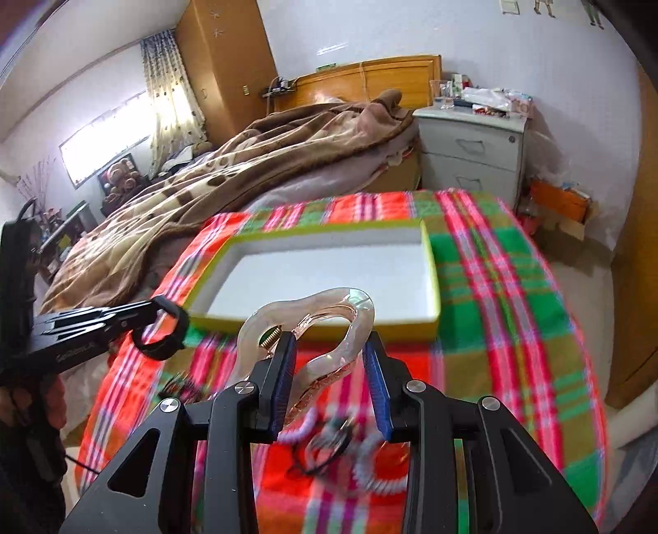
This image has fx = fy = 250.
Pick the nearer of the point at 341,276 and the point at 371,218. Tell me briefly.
The point at 341,276 is closer.
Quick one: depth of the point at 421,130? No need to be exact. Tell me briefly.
About 765 mm from the camera.
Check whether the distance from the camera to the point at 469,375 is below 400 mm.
yep
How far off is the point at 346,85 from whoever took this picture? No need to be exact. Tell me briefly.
The camera is 1238 mm from the point at 346,85.
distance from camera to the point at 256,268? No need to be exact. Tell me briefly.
That's 344 mm.
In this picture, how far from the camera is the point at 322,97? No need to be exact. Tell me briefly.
About 1424 mm.
